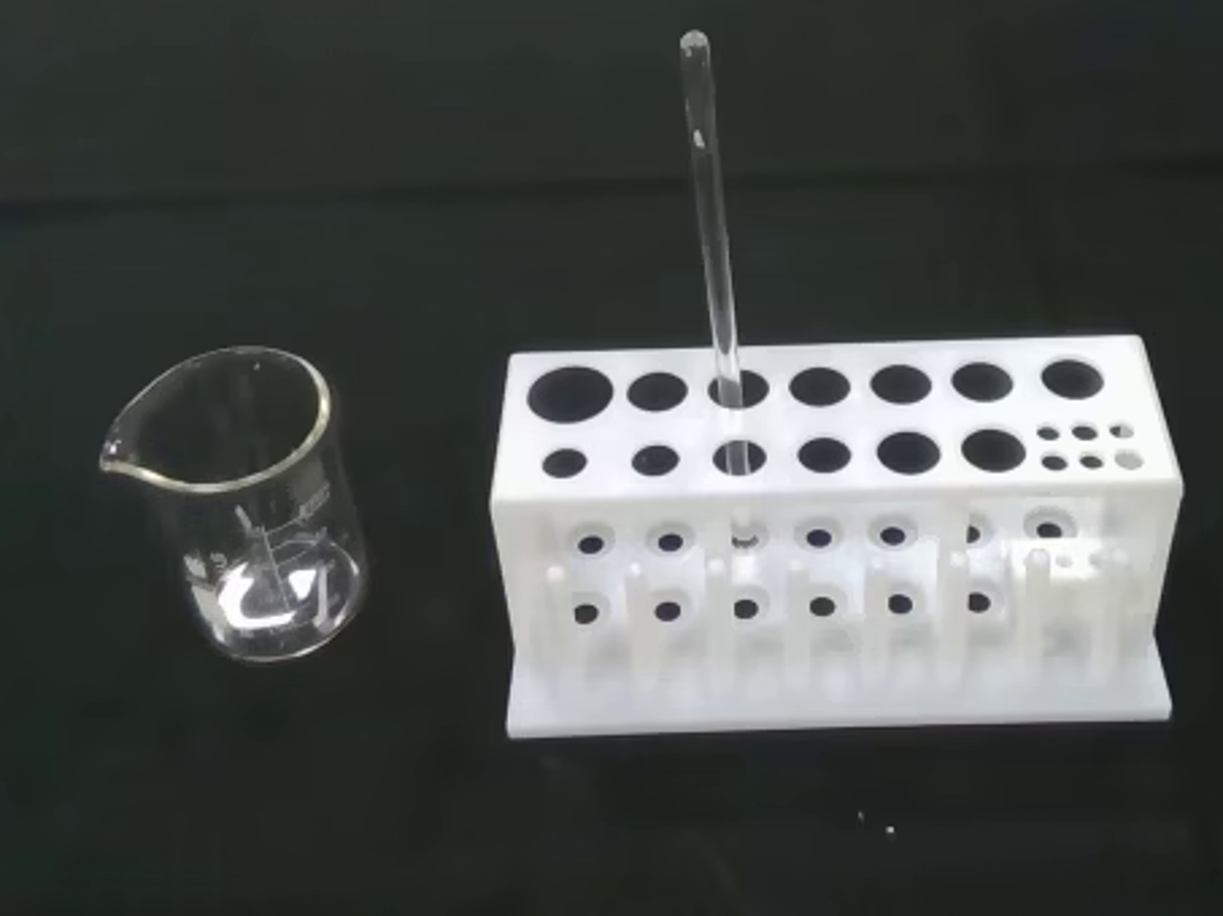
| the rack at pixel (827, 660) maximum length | 23cm |
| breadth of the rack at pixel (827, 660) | 13cm |
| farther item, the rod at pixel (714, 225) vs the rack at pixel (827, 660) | the rack |
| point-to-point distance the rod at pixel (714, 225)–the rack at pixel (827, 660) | 18cm |
